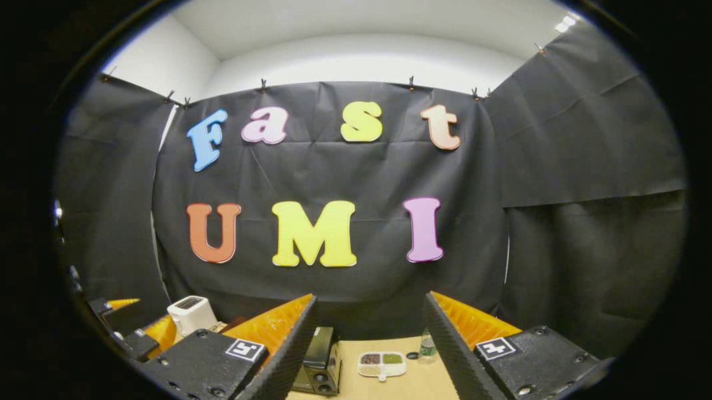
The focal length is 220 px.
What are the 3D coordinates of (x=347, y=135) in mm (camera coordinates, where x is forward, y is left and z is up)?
(936, 42, 334)

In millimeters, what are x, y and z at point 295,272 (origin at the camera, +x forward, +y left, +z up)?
(799, 252, -334)

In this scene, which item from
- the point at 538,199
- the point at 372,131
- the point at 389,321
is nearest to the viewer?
the point at 538,199

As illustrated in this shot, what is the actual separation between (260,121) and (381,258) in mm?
921

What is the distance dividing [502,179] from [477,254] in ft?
1.456

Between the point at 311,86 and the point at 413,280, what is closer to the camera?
the point at 413,280

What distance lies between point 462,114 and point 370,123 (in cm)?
53.4

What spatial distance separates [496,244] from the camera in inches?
32.53

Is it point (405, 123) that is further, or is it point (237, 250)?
point (405, 123)

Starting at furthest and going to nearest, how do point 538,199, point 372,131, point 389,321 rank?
1. point 372,131
2. point 389,321
3. point 538,199

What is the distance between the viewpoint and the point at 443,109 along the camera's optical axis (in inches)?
38.89

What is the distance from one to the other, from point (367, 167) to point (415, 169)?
207 mm

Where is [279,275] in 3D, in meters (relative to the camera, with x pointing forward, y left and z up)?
(0.792, 0.323, -0.350)

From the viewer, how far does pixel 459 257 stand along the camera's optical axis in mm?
825

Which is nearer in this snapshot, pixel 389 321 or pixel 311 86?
pixel 389 321

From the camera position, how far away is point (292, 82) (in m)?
0.984

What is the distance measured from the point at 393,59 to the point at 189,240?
165.5 cm

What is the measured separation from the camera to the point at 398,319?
760 mm

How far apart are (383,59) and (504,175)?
1.090 metres

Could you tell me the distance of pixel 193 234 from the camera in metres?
0.758

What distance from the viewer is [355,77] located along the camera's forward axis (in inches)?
40.44

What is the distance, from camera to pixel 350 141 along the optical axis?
93.2 centimetres

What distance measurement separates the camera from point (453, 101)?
39.69 inches
